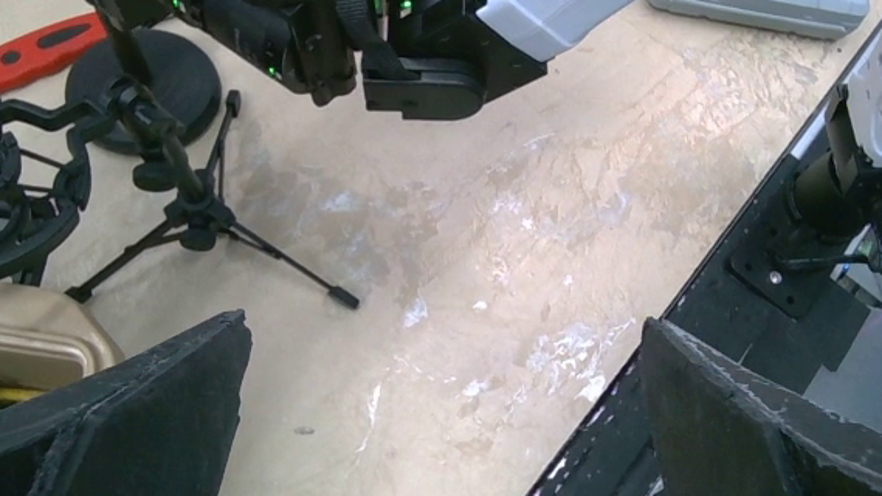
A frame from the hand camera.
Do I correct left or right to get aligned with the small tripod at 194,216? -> left
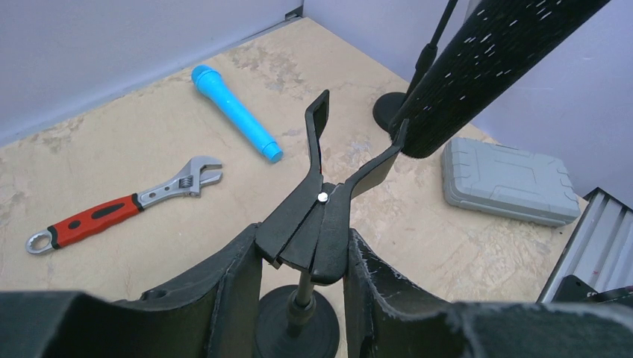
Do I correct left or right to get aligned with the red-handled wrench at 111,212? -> left
